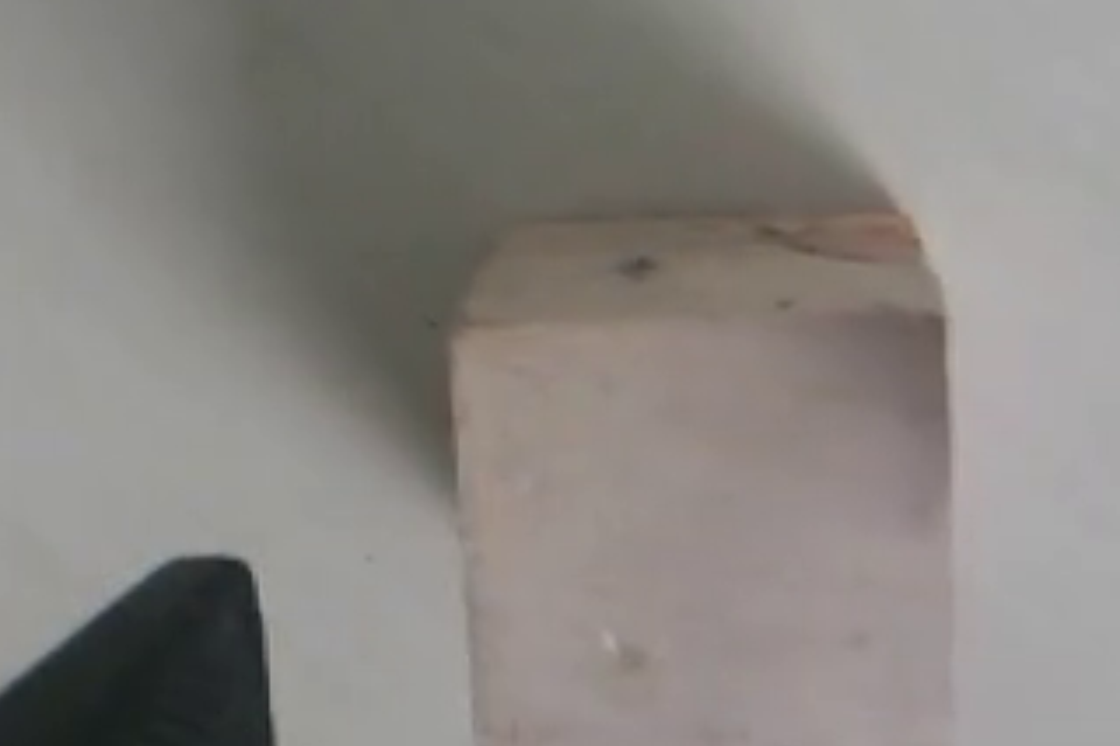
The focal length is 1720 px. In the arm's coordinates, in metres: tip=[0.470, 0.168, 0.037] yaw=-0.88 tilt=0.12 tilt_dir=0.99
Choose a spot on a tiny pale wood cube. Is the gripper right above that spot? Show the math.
Tiny pale wood cube: pixel (701, 404)
Spot straight below the gripper: (764, 557)
Offset right in the picture ≈ -0.005 m
Offset up in the picture ≈ 0.012 m
Picture right, in the arm's axes = (cos(yaw), sin(yaw)) = (cos(-0.88), sin(-0.88)) = (0.637, -0.771)
Picture up, in the arm's axes = (-sin(yaw), cos(yaw)) = (0.771, 0.637)
Move = offset right · picture right + offset up · picture up = -0.005 · (0.637, -0.771) + 0.012 · (0.771, 0.637) = (0.006, 0.011) m
Target = tip + move = (0.470, 0.168) + (0.006, 0.011) = (0.476, 0.179) m
Length of the move = √(0.006² + 0.011²) = 0.013 m
Lined up (within 0.02 m)? 0.013 < 0.02, so yes
